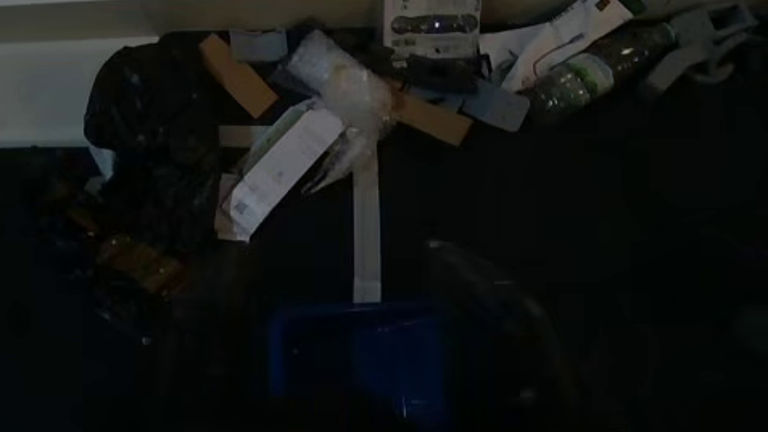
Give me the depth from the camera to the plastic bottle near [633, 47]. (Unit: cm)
roughly 73.6 cm
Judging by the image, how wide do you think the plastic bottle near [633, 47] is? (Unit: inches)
roughly 2.1 in
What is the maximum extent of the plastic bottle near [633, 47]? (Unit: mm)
roughly 183 mm
